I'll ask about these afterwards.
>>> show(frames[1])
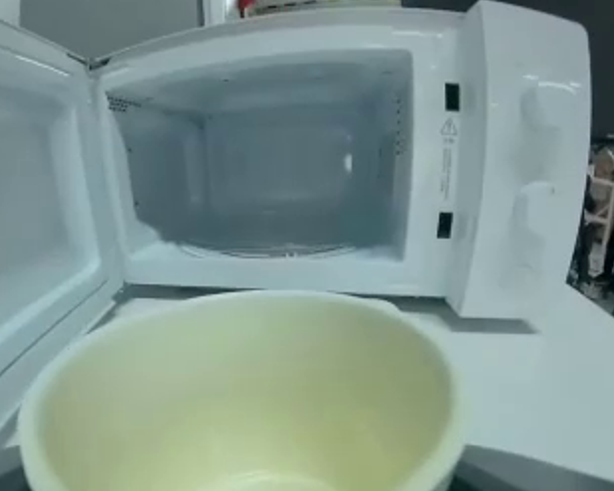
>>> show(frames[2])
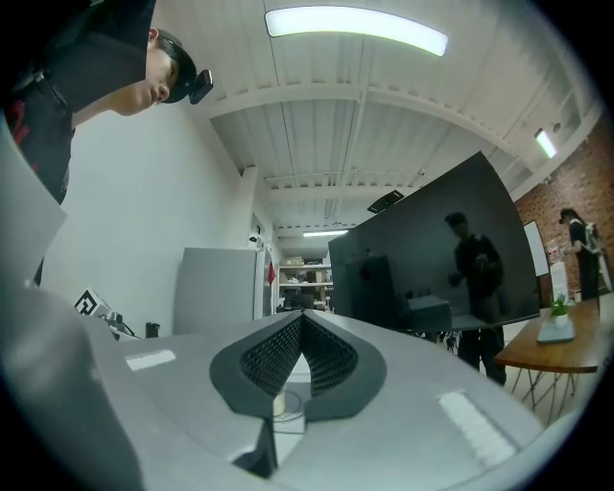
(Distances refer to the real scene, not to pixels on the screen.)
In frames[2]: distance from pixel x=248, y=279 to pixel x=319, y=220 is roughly 284.2 cm
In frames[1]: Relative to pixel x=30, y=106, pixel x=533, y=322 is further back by 6.8 cm.
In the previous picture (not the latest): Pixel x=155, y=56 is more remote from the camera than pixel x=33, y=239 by 5.3 cm.
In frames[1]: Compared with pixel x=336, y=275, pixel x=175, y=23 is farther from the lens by 27.1 cm.
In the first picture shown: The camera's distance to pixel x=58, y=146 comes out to 21.3 cm.
